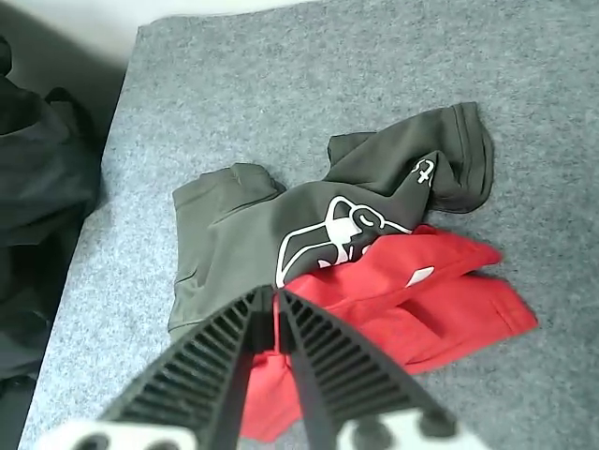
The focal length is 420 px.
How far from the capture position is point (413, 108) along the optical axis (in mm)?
379

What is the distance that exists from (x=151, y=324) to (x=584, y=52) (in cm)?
44.7

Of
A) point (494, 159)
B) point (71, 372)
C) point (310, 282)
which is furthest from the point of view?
point (71, 372)

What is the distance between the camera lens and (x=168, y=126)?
1.563 ft

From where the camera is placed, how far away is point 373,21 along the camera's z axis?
42.1cm

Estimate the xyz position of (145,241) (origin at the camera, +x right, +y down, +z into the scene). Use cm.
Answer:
(-15.8, 1.6, 44.1)

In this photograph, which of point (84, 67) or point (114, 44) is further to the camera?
point (84, 67)

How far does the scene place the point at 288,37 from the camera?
453 millimetres

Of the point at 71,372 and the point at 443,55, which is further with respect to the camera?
the point at 71,372

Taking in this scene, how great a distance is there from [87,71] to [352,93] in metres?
0.47

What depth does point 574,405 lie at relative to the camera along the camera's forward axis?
0.910ft

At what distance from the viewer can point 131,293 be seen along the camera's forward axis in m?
0.43

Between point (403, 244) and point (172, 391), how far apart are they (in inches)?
9.04

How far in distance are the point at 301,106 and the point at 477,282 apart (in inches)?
9.24

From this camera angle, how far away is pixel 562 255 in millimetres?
305

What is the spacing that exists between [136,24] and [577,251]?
21.53 inches

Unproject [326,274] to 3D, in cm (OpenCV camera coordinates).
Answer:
(2.0, 3.3, 28.8)

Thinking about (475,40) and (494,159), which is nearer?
(494,159)

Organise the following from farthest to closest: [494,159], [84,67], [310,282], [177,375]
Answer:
[84,67], [494,159], [310,282], [177,375]

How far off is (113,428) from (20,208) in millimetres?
424

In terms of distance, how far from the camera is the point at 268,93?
1.448ft

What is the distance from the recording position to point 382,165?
1.112ft

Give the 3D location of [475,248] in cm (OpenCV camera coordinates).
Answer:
(12.7, 1.6, 30.1)
